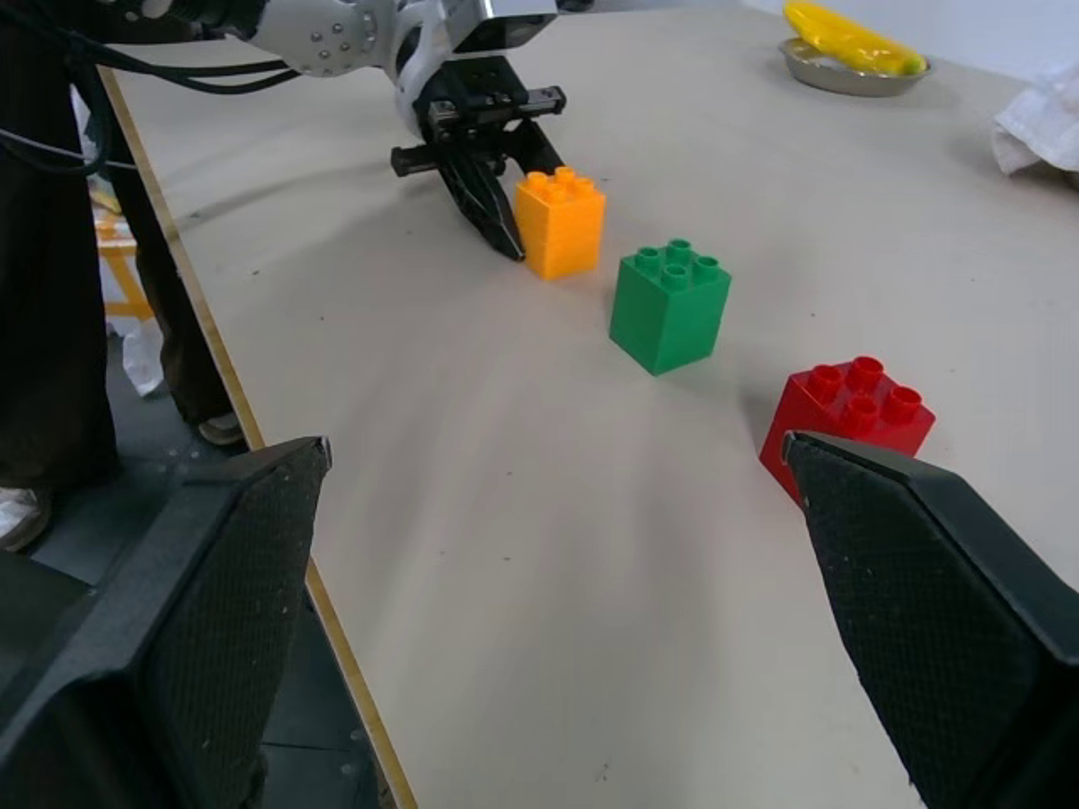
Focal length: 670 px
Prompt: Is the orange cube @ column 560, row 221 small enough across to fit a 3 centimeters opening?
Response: No.

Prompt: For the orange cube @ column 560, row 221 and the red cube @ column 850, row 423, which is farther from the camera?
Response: The orange cube.

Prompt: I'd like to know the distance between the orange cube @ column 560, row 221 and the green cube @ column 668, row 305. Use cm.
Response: 8.2 centimeters.

